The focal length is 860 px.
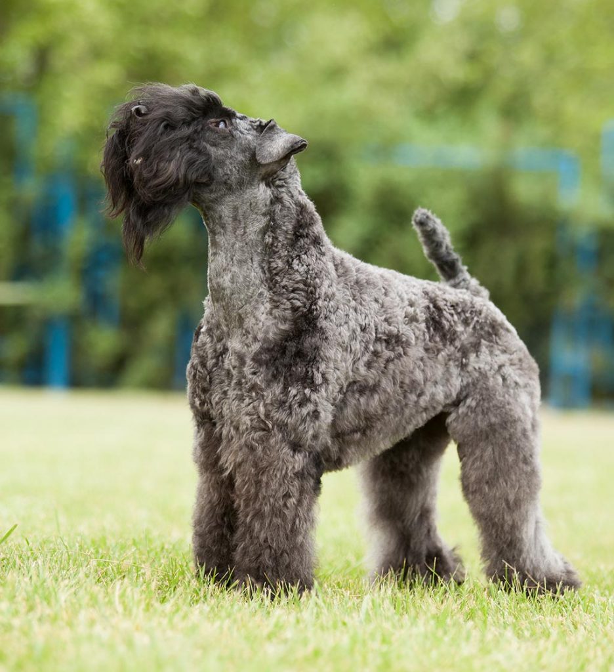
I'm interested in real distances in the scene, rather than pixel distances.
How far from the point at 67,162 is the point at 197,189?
1391 centimetres

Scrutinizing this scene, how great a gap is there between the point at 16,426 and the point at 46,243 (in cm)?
730

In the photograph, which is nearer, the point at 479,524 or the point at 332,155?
the point at 479,524

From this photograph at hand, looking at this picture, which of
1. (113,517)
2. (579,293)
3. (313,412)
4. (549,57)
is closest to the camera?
(313,412)

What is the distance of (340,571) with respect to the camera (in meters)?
4.12

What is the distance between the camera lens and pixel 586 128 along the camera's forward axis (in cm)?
1761

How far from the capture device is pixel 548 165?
639 inches

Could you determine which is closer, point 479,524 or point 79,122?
point 479,524

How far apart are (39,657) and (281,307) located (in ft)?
5.06

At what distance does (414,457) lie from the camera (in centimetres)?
402

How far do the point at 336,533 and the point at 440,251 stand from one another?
2052mm

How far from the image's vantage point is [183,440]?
33.2 feet

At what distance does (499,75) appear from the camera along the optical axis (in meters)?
20.8

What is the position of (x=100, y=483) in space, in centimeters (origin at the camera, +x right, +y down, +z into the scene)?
(-159, 114, 664)

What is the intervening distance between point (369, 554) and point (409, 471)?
0.48 m

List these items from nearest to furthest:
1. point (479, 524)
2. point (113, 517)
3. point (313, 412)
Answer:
point (313, 412)
point (479, 524)
point (113, 517)

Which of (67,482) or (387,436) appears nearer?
(387,436)

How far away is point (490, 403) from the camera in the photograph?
3723mm

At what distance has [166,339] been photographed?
651 inches

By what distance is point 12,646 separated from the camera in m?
2.22

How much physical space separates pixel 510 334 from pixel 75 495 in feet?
11.3

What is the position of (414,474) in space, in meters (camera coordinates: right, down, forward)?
(0.51, 0.65, 4.03)

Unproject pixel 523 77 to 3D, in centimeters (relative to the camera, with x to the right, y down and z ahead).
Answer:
(518, -620, 2058)
